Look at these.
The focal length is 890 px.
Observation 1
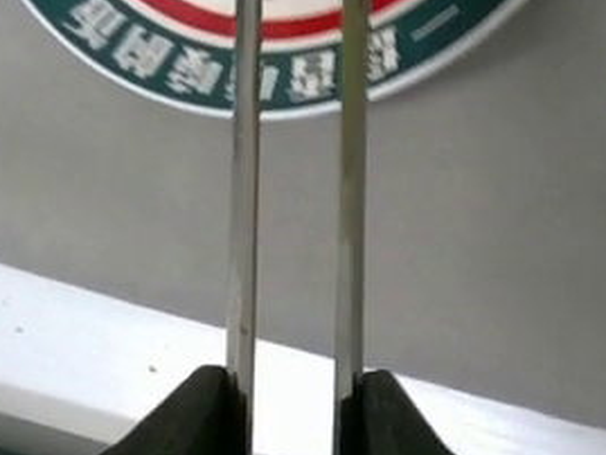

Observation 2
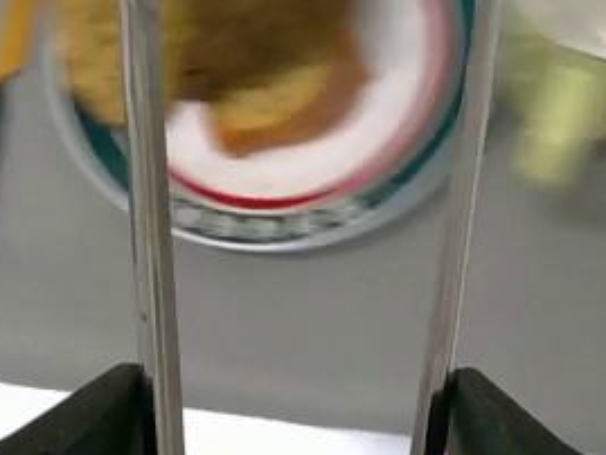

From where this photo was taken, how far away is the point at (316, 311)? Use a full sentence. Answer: The range from the camera to the point at (316, 311) is 15.1 inches.
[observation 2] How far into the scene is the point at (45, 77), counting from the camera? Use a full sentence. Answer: The picture puts the point at (45, 77) at a depth of 17.0 inches.
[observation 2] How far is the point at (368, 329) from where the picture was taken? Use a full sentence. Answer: The distance from the camera to the point at (368, 329) comes out to 14.9 inches.
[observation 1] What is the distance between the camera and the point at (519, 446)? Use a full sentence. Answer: The depth of the point at (519, 446) is 10.2 inches.
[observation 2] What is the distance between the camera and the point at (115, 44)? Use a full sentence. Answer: The camera sees the point at (115, 44) at a depth of 15.3 inches.
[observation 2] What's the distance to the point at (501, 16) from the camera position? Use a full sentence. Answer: The estimated depth of the point at (501, 16) from the camera is 15.1 inches.
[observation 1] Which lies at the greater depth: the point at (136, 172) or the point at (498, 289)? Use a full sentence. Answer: Given the point at (136, 172) and the point at (498, 289), the farther one from the lens is the point at (136, 172).
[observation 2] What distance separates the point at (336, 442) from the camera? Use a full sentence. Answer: The point at (336, 442) sits 14.9 inches from the camera.
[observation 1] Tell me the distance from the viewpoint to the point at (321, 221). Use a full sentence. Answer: From the look of it, the point at (321, 221) is 10.2 inches from the camera.
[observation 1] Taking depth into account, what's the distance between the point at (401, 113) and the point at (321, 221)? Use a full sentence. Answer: Between the point at (401, 113) and the point at (321, 221), the distance is 1.5 inches.
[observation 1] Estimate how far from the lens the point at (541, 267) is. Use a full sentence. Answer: The point at (541, 267) appears at a camera distance of 9.3 inches.
